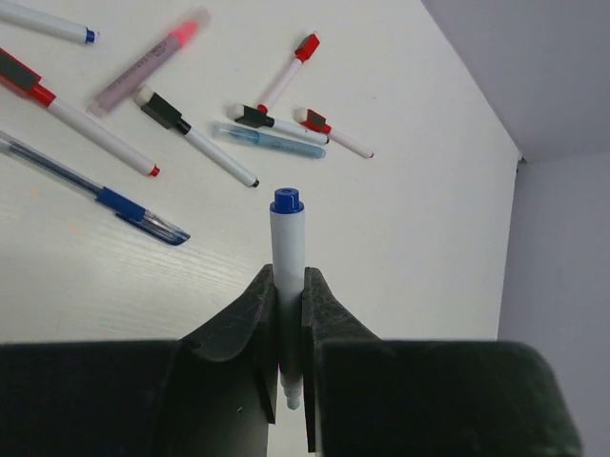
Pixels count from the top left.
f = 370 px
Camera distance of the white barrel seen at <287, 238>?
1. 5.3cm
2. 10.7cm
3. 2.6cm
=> 2. 10.7cm
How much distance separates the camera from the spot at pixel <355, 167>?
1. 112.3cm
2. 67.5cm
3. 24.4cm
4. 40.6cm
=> 4. 40.6cm
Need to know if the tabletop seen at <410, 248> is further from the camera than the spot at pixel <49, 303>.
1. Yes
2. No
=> 1. Yes
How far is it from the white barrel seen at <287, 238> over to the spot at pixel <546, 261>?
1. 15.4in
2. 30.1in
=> 2. 30.1in
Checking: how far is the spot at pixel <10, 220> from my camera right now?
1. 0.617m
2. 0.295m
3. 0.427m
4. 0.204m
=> 4. 0.204m
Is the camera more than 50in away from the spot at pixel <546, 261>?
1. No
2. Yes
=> 1. No
